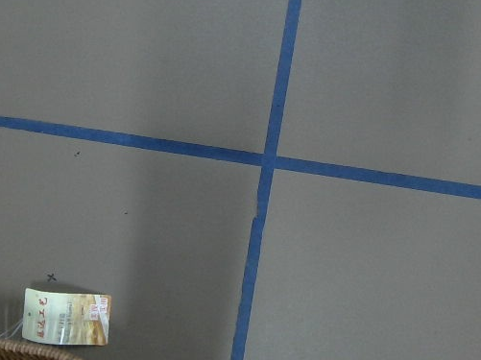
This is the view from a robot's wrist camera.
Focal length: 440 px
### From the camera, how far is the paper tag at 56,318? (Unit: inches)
About 14.2 inches.

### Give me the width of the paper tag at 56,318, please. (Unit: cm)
About 4.2 centimeters.

